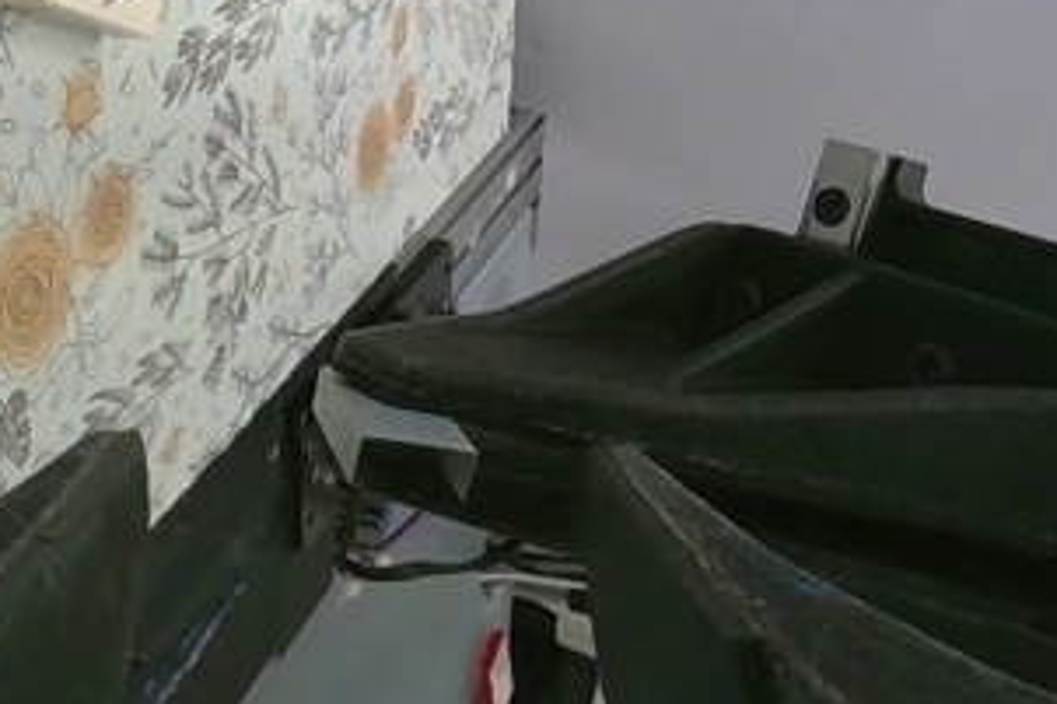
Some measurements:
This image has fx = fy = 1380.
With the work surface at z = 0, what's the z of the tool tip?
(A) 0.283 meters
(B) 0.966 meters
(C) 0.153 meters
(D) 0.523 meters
(C)
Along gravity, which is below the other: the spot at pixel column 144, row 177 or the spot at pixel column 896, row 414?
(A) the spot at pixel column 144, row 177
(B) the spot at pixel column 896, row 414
(A)
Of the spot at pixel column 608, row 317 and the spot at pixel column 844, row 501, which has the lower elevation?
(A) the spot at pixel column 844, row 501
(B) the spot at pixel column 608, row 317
(B)
